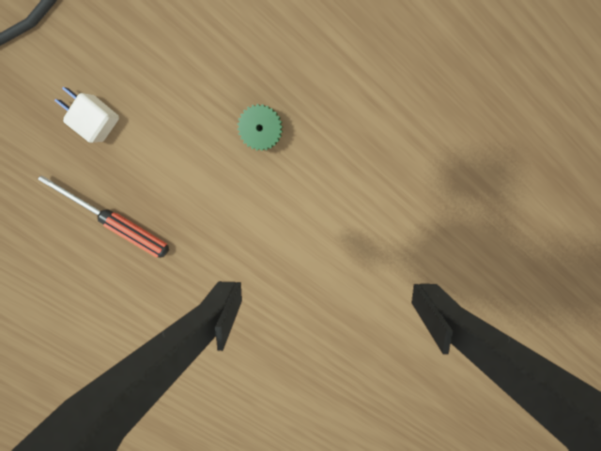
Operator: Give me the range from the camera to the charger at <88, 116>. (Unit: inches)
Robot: I'd say 10 in.
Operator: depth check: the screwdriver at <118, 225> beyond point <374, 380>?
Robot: no
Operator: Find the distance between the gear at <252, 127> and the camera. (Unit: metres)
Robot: The camera is 0.25 m from the gear at <252, 127>.
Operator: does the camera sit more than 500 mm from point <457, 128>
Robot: no
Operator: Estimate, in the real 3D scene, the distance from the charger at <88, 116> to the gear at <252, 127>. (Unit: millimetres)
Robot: They're about 137 mm apart.
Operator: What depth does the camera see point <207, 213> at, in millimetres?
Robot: Estimated at 298 mm.
